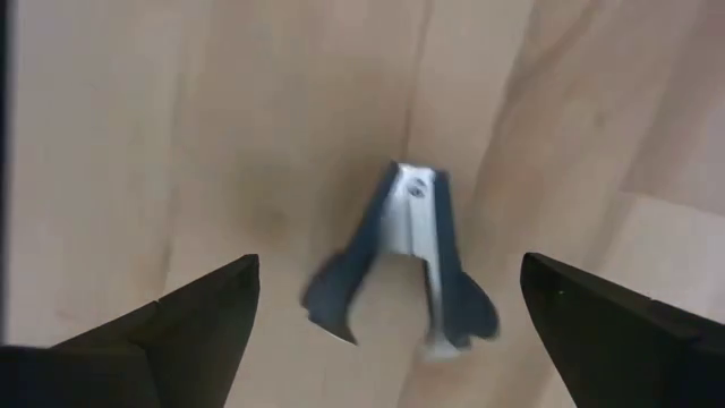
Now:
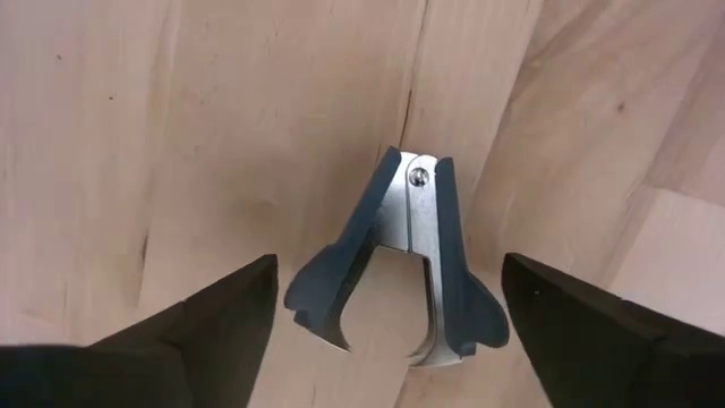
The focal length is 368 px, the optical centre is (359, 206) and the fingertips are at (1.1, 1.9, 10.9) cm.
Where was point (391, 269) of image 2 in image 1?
[395, 271]
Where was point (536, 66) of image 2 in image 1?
[521, 86]
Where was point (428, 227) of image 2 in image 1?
[427, 233]
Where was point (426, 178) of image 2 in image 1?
[424, 190]
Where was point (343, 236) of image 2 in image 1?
[351, 243]
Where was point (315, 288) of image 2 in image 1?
[326, 289]
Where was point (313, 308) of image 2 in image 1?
[324, 307]
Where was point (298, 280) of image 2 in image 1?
[313, 282]
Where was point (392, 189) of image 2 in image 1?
[394, 200]
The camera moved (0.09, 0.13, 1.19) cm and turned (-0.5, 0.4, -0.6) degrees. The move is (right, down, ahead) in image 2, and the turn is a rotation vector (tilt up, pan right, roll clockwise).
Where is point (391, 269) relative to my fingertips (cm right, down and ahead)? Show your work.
Match in image 1: (395, 271)
Lens distortion: small
Corrected for the turn = (395, 271) rotated by (0.5, -0.4, 0.6) degrees = (392, 268)
Disparity in x = 392 - 391 = 1 px, too small to triangulate
Estimated depth ≈ 12.0 cm
Right of the camera = (x - centre x) × depth / focal length = (391 - 359) × 12.0 / 368 = 1.0 cm
Down from the camera = (y - centre y) × depth / focal length = (269 - 206) × 12.0 / 368 = 2.1 cm
From the fingertips = (right, down, depth) - fingertips = (1.0, 2.1, 12.0) - (1.1, 1.9, 10.9) = (-0.1, 0.2, 1.1) cm
Between the fingers? maybe
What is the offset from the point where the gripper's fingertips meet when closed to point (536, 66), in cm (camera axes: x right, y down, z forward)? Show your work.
Match in image 1: (521, 86)
Lens distortion: small
Corrected for the turn = (521, 86) rotated by (0.5, -0.4, 0.6) degrees = (520, 85)
Disparity in y = 85 - 66 = 19 px
Pixels from centre = 85 - 206 = -121 px
Depth = (focal length × move down - pixels from centre × move ahead) / disparity = (368 × 0.13 - (-121) × 1.19) / 19 = (47.84 - (-143.99)) / 19 = 191.83 / 19 = 10.1 cm
Right of the camera = (x - centre x) × depth / focal length = (536 - 359) × 10.1 / 368 = 4.9 cm
Down from the camera = (y - centre y) × depth / focal length = (66 - 206) × 10.1 / 368 = -3.8 cm
From the fingertips = (right, down, depth) - fingertips = (4.9, -3.8, 10.1) - (1.1, 1.9, 10.9) = (3.8, -5.7, -0.8) cm
Between the fingers? no
